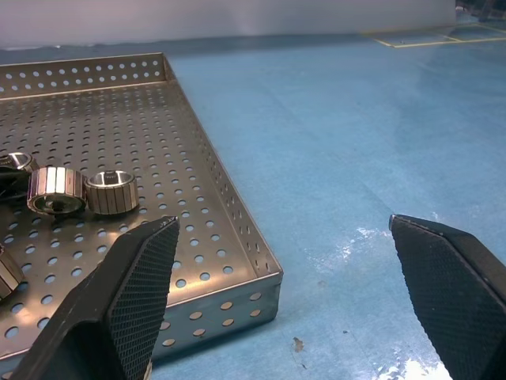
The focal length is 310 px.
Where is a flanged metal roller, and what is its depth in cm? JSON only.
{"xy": [111, 189], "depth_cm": 21.4}
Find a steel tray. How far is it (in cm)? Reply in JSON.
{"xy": [90, 116], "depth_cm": 35.1}
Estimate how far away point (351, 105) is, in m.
0.427
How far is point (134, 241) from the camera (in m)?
0.078
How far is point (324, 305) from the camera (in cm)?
19.3
